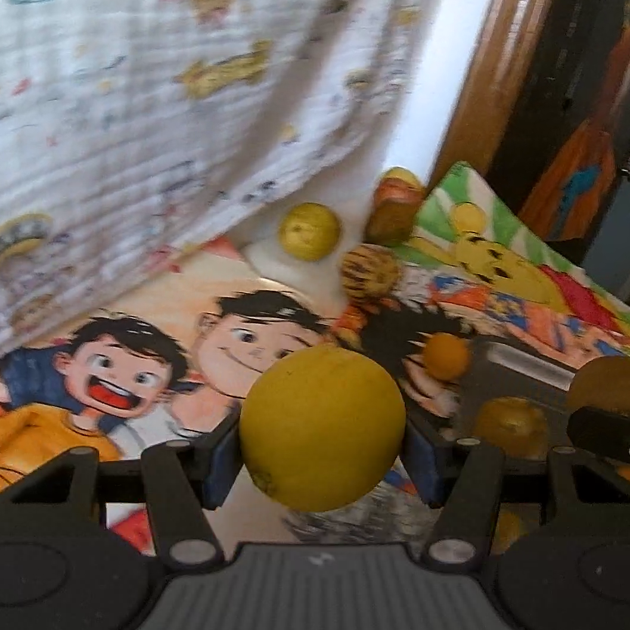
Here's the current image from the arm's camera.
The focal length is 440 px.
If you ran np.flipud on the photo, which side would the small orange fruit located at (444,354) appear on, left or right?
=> right
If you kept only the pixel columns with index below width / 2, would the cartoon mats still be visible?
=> yes
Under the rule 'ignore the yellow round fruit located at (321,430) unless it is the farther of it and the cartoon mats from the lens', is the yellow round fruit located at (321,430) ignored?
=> yes
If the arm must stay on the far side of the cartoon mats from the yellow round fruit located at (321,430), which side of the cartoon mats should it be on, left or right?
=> left
